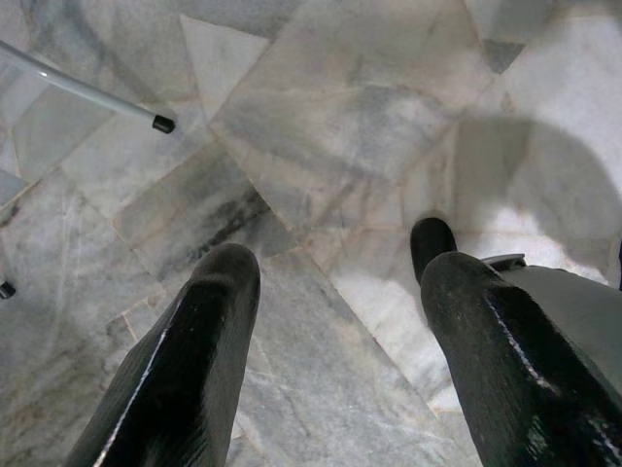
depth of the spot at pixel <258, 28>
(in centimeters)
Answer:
66.5
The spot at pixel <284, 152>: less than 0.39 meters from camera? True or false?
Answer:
False
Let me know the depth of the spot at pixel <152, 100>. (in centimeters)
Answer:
71.8
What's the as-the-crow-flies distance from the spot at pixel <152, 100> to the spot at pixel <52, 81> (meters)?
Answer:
0.151
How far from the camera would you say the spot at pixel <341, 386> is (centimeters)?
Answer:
68.3
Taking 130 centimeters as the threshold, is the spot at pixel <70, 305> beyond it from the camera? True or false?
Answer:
False
